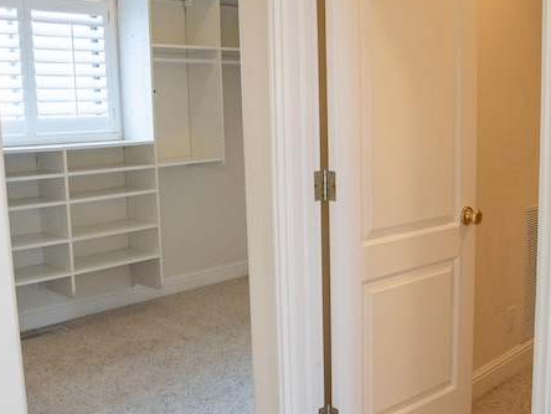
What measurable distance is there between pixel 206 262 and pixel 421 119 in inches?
128

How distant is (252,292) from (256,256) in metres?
0.13

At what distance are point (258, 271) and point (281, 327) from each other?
0.21 m

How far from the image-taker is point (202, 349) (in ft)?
12.6

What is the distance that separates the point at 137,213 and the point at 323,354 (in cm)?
273

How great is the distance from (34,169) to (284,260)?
2647 mm

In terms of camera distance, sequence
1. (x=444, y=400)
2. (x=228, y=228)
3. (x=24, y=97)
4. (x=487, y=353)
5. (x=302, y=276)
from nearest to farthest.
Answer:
(x=302, y=276) → (x=444, y=400) → (x=487, y=353) → (x=24, y=97) → (x=228, y=228)

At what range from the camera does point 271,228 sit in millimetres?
2111

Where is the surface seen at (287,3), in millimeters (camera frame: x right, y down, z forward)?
(35, -600, 1922)

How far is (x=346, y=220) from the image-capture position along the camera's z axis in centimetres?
204

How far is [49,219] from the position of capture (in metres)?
4.16

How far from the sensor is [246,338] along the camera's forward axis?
3992mm

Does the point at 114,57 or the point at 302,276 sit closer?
the point at 302,276

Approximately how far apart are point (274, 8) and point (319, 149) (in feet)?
1.45

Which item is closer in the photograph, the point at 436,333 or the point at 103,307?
the point at 436,333

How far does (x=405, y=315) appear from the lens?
7.34ft

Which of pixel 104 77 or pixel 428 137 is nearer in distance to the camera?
pixel 428 137

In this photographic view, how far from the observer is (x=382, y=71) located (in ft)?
6.84

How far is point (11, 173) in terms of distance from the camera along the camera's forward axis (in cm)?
405

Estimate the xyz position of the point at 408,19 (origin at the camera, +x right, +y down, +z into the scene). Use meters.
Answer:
(0.44, -0.62, 2.14)

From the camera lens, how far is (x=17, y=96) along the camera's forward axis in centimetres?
411

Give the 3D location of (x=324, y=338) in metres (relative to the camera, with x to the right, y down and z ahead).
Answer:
(0.16, 0.43, 2.12)

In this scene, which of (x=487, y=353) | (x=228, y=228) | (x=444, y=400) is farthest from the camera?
(x=228, y=228)
